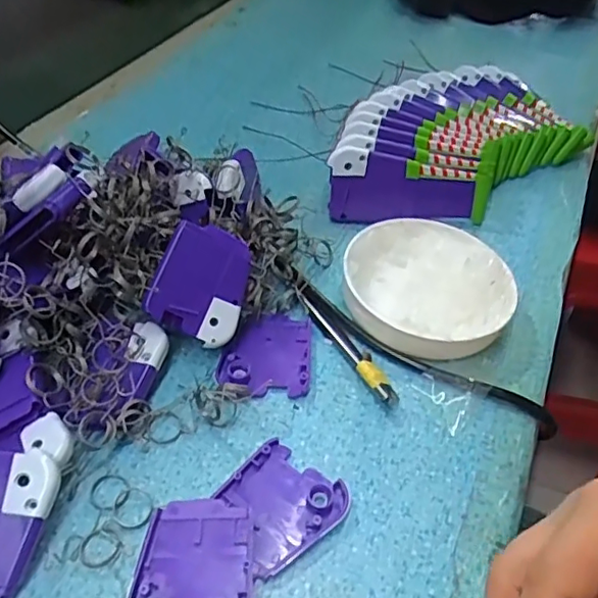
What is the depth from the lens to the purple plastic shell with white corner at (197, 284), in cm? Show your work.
Opposite edges: (227, 232), (181, 333)
Physical size parallel to the image plane ≈ 6.2 cm
Apparent size = √((227 − 181)² + (333 − 232)²) = 111 px
Focal length ≈ 590 px
Depth = focal length × physical size / apparent size = 590 × 6.2 / 111 = 33.0 cm
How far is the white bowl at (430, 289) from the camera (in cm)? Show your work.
Opposite edges: (342, 292), (518, 292)
Physical size parallel to the image plane ≈ 11.1 cm
Apparent size = 518 − 342 = 176 px
Depth = focal length × physical size / apparent size = 590 × 11.1 / 176 = 37.2 cm
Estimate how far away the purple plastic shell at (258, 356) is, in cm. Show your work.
Opposite edges: (216, 371), (311, 371)
Physical size parallel to the image plane ≈ 5.6 cm
Apparent size = 311 − 216 = 95 px
Depth = focal length × physical size / apparent size = 590 × 5.6 / 95 = 34.8 cm
